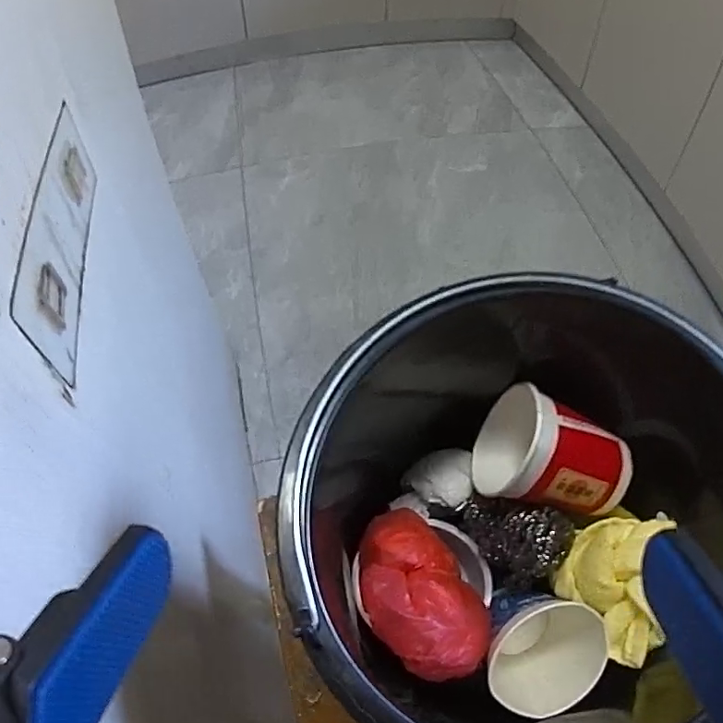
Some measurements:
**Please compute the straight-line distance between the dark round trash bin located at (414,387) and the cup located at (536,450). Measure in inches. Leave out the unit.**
2.9

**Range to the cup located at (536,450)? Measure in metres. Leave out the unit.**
0.290

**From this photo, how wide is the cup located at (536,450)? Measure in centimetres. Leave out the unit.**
5.7

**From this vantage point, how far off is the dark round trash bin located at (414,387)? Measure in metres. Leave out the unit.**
0.303

